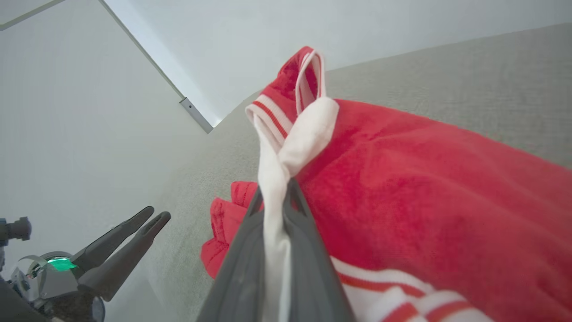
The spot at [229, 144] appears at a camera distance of 46.9 centimeters.
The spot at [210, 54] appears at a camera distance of 77.7 centimeters.
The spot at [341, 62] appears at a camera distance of 54.3 centimeters.
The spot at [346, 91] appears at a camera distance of 35.2 centimeters.
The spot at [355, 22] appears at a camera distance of 46.8 centimeters.
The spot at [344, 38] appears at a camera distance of 50.5 centimeters.
